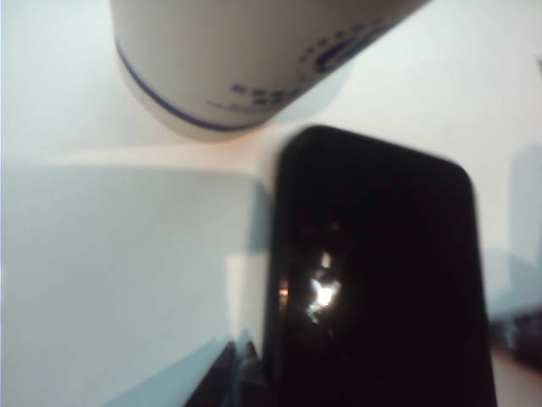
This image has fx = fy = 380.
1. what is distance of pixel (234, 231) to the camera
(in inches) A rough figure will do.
4 in
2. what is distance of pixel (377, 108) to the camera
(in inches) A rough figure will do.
6 in
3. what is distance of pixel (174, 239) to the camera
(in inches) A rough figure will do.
4 in
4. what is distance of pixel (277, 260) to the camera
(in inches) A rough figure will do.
4 in
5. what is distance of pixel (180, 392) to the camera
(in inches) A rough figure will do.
4 in
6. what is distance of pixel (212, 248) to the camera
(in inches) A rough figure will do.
4 in
